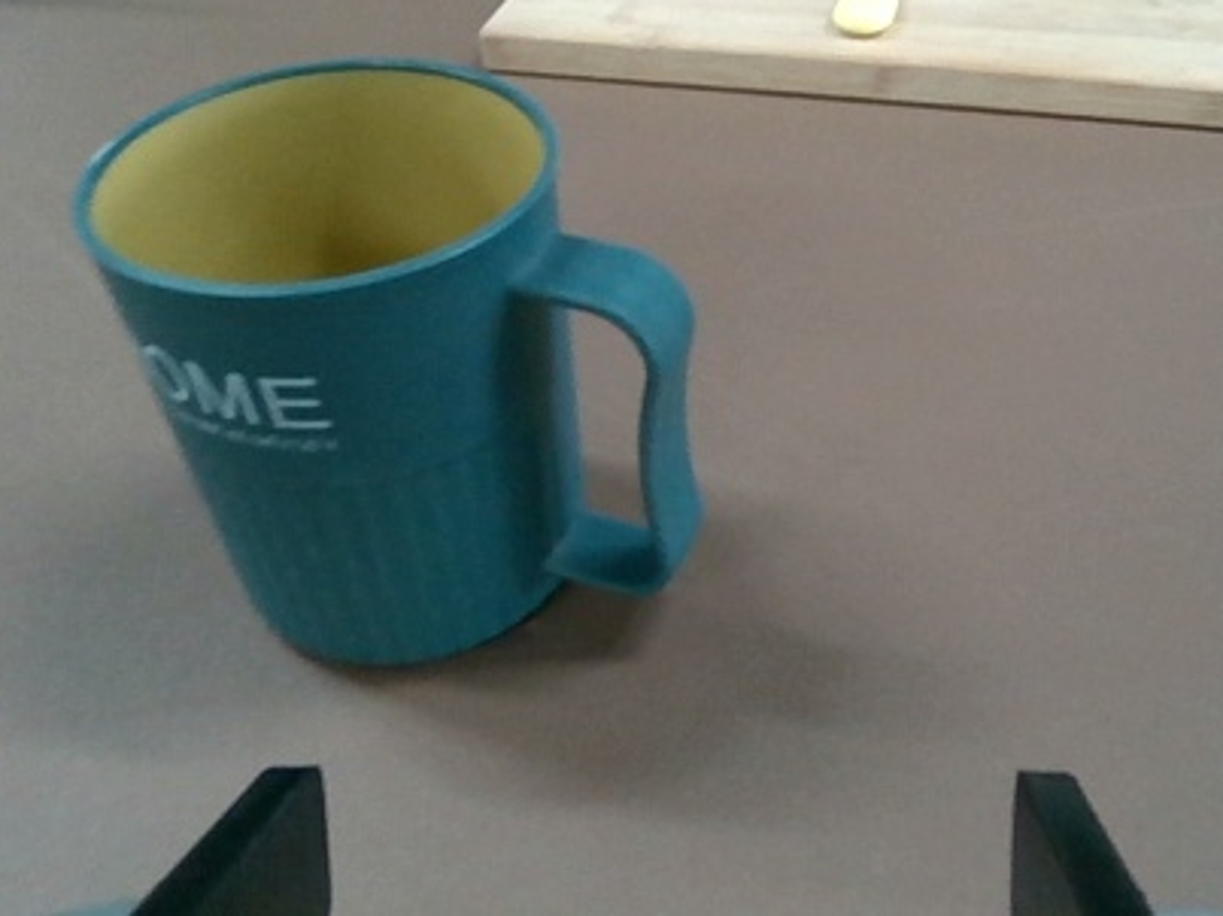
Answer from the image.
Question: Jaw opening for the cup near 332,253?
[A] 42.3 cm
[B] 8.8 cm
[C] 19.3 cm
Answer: B

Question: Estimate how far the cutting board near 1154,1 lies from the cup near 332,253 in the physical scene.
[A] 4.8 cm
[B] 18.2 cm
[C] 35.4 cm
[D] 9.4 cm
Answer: C

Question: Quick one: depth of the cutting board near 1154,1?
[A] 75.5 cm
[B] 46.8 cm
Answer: B

